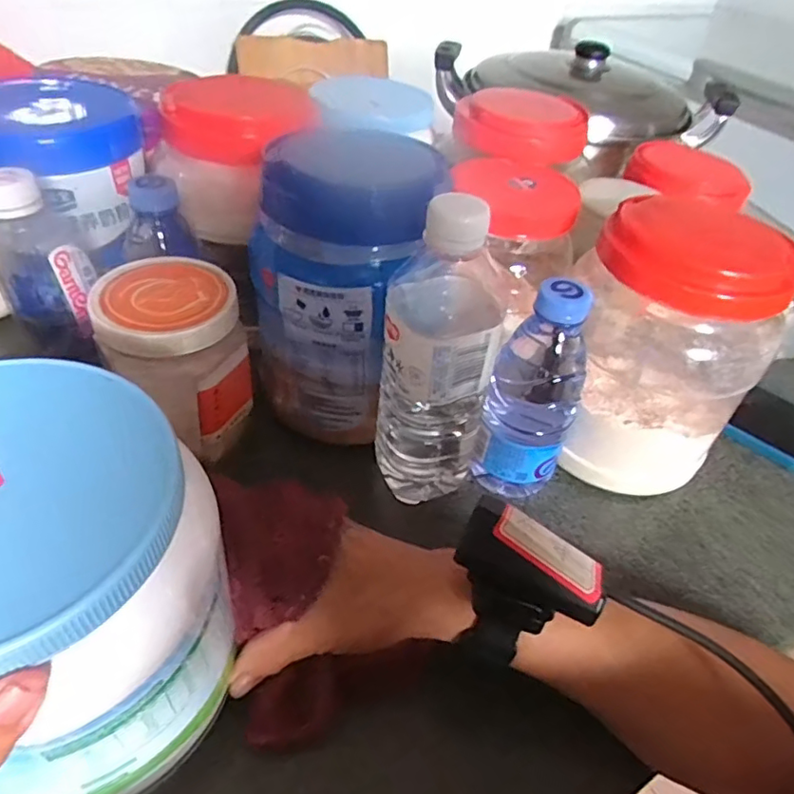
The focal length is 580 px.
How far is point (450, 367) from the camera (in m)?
0.33
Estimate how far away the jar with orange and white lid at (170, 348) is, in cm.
39.6
